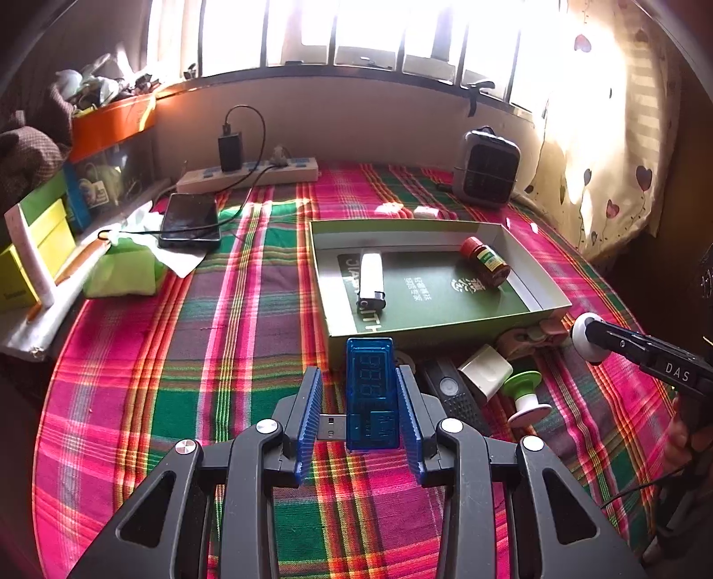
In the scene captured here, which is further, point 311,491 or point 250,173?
point 250,173

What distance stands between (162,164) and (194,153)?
0.09m

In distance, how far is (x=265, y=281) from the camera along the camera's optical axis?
247 mm

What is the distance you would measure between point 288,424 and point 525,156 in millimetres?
772

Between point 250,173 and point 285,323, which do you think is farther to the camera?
point 250,173

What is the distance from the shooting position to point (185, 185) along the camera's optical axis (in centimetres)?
37.7

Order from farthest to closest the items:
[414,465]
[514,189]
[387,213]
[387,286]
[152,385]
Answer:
[514,189], [387,213], [387,286], [152,385], [414,465]

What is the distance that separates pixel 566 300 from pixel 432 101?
0.50 metres

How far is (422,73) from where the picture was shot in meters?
0.43

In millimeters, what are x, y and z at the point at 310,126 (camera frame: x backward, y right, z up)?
(-481, -93, 366)

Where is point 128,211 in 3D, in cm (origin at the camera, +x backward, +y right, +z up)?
(-35.8, -42.1, 16.9)

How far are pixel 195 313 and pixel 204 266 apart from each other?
2.68 inches

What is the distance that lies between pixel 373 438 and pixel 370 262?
0.19m

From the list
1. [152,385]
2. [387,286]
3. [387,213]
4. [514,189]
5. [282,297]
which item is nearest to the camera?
[152,385]

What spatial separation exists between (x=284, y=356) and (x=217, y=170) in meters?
0.41

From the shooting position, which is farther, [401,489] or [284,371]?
[284,371]

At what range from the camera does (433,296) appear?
0.825 feet

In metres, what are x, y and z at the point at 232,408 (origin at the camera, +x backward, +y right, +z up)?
(-0.160, -0.082, -0.070)

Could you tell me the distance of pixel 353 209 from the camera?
0.36 meters

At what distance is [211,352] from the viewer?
0.19 meters

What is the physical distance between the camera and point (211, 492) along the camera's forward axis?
6.3cm

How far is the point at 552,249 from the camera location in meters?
0.37

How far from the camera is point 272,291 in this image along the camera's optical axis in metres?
0.24
